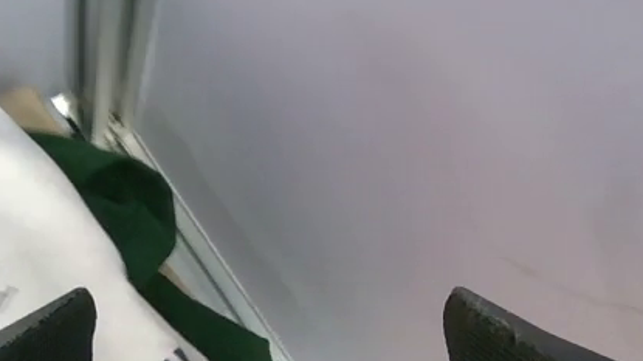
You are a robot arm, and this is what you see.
Give me the side offset to the green cloth near (98, 174), measured from the fingertips.
Answer:
left 8.4 centimetres
What is the distance between the camera and the green cloth near (98, 174)?
Answer:
29.0 centimetres
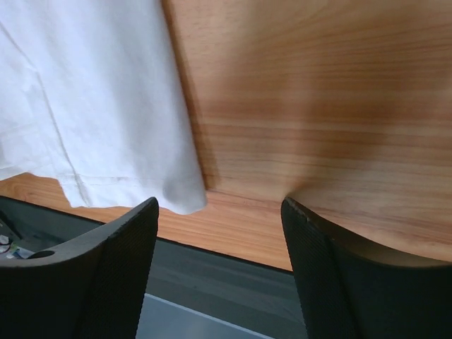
Give me the side offset to the cloth near (94, 116), measured from the fingertips.
Answer:
left 6.7 centimetres
What is the distance between the camera and the cloth near (94, 116)?
Answer:
14.5 centimetres
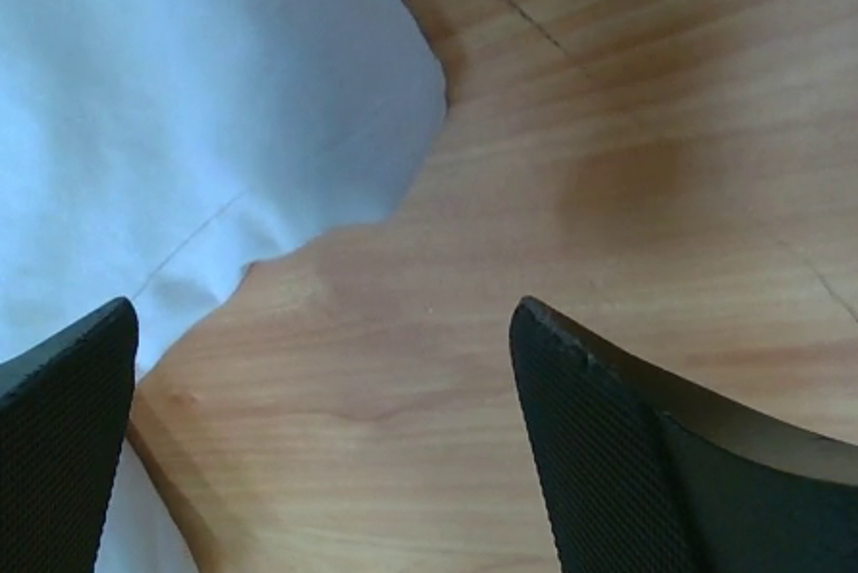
Give me the side offset to the cloth near (58, 56), measured from the fingertips.
Answer:
left 5.6 centimetres
What is the distance between the camera and the cloth near (58, 56)?
Answer:
15.7 centimetres
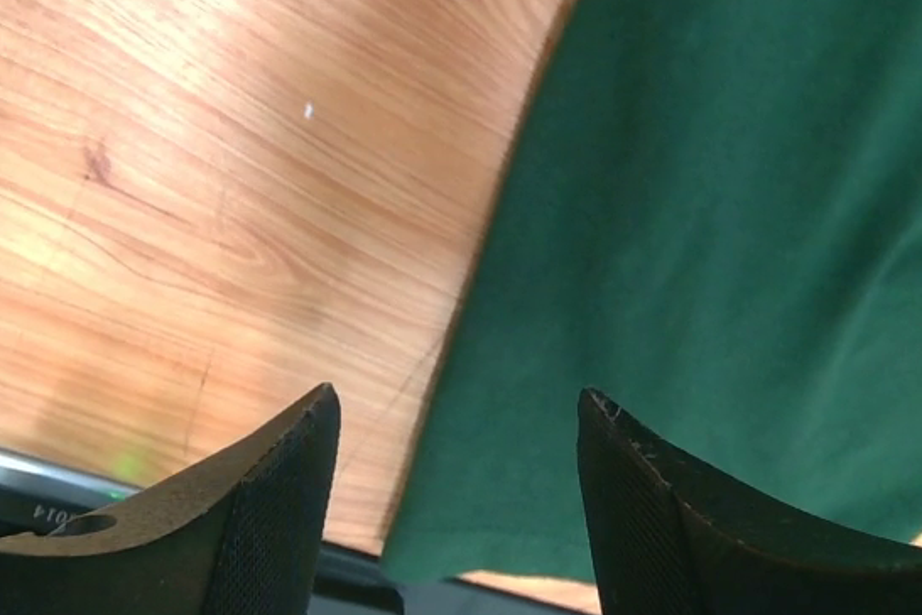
Give me the side offset to the green cloth near (740, 237), measured from the fingertips.
Answer:
right 7.2 centimetres
What is the distance between the camera and the green cloth near (740, 237)?
Answer:
16.6 centimetres
